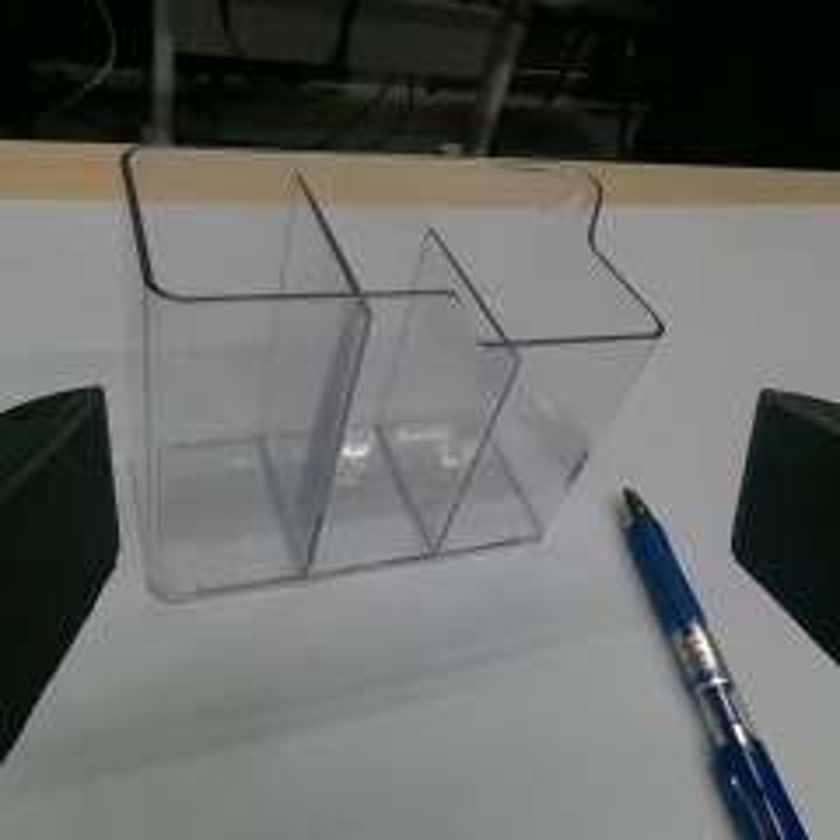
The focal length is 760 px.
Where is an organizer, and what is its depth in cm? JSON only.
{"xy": [397, 341], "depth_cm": 16.3}
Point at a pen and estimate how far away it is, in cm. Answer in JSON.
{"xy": [750, 789], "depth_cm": 19.3}
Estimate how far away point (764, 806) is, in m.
0.190
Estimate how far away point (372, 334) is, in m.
0.158
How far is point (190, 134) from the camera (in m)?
1.734
